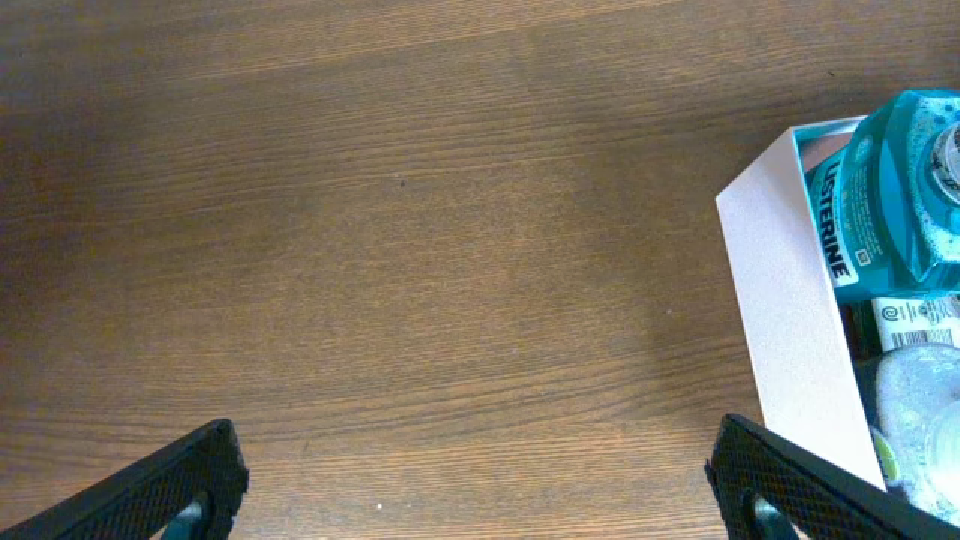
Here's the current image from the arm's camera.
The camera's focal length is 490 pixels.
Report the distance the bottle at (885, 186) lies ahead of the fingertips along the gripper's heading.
Roughly 10.5 centimeters ahead of the tips.
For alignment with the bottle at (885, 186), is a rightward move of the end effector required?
yes
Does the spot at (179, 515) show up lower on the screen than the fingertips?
Yes.
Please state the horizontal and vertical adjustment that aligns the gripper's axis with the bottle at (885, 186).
Shift 15.2 centimeters right and 2.1 centimeters up.
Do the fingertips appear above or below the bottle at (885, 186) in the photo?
The fingertips appear below the bottle at (885, 186) in the photo.
